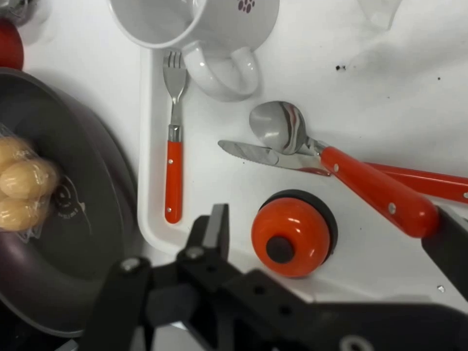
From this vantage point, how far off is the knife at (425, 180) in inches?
9.6
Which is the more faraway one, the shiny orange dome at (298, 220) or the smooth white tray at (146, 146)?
smooth white tray
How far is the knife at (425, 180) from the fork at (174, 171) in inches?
8.9
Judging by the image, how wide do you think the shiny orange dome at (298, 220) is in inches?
2.5
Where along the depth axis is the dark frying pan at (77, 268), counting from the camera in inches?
18.6
